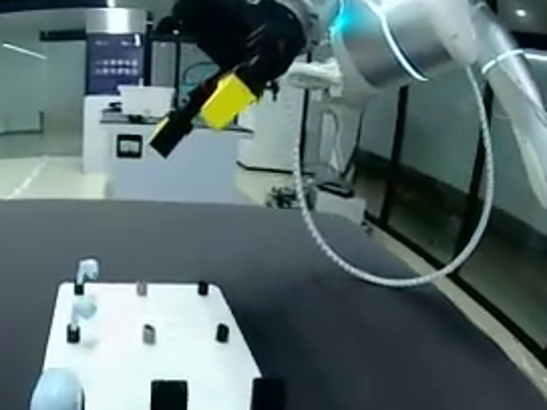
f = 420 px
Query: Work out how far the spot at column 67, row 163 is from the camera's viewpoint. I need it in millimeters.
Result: ~3907 millimeters
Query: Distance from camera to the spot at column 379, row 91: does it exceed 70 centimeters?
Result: no
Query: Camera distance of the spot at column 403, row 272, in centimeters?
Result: ~60.4 centimeters
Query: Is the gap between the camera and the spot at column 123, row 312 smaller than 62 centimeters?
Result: yes
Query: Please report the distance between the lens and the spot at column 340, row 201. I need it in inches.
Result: ~120.2 inches
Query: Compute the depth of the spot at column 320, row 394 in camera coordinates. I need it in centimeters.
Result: ~28.8 centimeters
